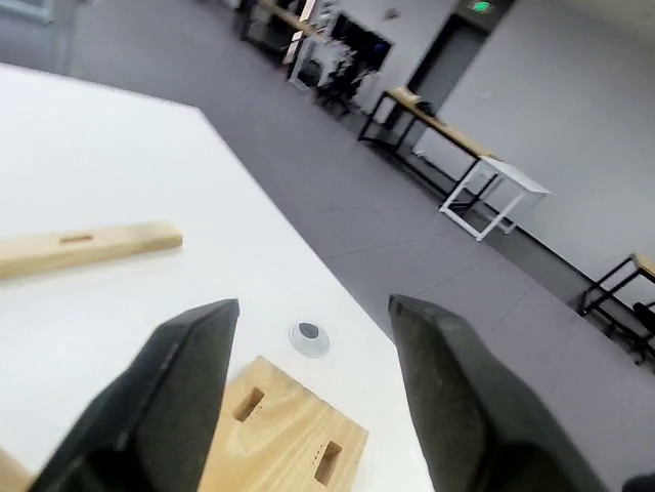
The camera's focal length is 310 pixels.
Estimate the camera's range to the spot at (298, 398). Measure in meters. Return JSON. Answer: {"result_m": 0.270}
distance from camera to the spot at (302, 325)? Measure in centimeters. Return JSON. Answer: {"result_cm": 39.0}
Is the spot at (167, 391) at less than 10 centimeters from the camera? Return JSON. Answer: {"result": true}
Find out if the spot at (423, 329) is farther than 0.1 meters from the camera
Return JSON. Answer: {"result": false}
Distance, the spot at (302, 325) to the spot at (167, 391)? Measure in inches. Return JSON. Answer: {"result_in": 13.1}
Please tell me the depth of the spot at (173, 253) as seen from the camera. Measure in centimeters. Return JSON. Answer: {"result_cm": 39.3}
